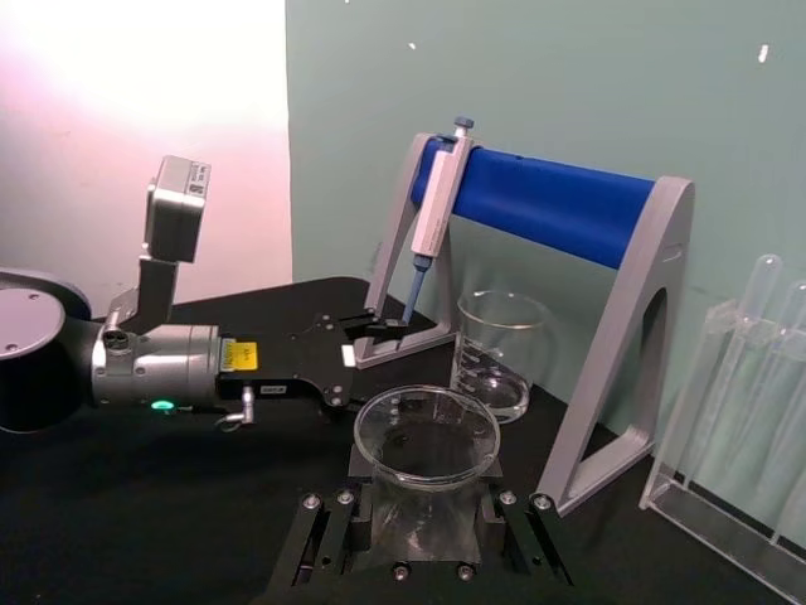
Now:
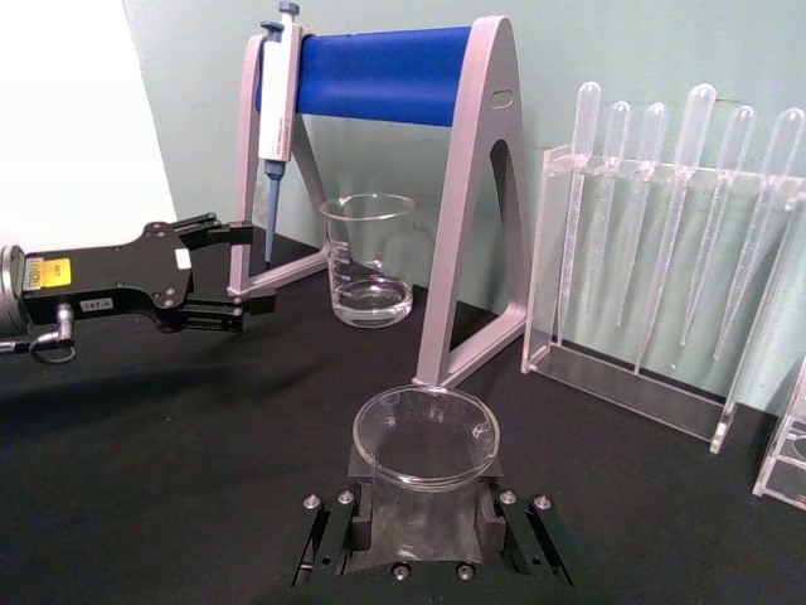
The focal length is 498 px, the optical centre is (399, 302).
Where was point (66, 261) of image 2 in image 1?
[253, 345]
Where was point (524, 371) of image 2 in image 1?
[642, 506]
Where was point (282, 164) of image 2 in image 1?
[430, 258]
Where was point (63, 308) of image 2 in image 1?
[247, 390]
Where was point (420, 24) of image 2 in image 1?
[582, 147]
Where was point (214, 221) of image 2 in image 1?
[373, 317]
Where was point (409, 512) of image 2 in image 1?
moved
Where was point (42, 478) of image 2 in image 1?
[192, 529]
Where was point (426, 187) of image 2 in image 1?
[557, 292]
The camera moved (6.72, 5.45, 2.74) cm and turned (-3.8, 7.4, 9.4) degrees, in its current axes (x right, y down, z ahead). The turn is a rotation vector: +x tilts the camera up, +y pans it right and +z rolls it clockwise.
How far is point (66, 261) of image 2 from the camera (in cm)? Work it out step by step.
Same point in image 1: (253, 345)
Lens distortion: small
With the camera's turn undone = (253, 345) rotated by (3.8, -7.4, -9.4) degrees = (188, 343)
Shift in x = 188 - 66 = 122 px
Pixels from centre = 188 - 399 = -211 px
Depth = (focal length · move right - pixels from centre · move ahead) / shift = (498 · 6.72 - (-211) · 2.74) / 122 = (3346.56 - (-578.14)) / 122 = 3924.7 / 122 = 32.2 cm
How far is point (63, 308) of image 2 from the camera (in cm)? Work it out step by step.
Same point in image 1: (247, 390)
Lens distortion: small
With the camera's turn undone = (247, 390) rotated by (3.8, -7.4, -9.4) degrees = (191, 390)
Shift in x = 191 - 63 = 128 px
Pixels from centre = 191 - 399 = -208 px
Depth = (focal length · move right - pixels from centre · move ahead) / shift = (498 · 6.72 - (-208) · 2.74) / 128 = (3346.56 - (-569.92)) / 128 = 3916.48 / 128 = 30.6 cm
